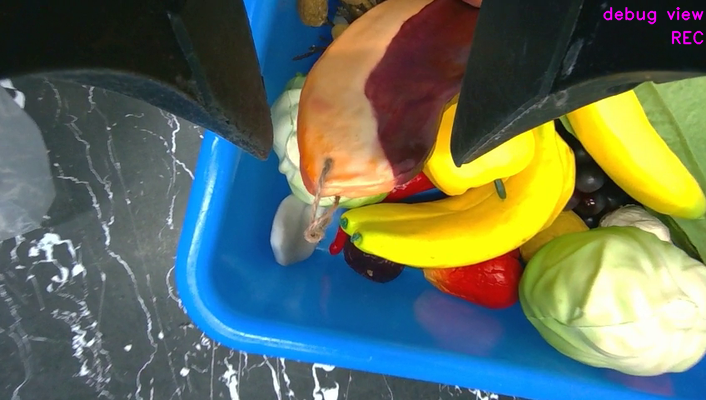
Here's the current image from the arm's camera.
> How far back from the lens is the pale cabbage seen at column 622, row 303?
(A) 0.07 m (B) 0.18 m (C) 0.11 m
(B)
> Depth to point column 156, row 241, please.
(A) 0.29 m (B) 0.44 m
(A)
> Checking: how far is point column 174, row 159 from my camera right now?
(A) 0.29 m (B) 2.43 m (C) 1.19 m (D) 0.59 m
(A)
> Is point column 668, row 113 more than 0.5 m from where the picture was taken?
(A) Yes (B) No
(B)
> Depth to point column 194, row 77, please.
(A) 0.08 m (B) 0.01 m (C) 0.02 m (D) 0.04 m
(A)
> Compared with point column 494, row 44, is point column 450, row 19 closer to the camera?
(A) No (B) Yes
(A)
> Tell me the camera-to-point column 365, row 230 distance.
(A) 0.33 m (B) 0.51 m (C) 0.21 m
(C)
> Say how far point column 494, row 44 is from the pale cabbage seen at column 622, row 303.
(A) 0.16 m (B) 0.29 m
(A)
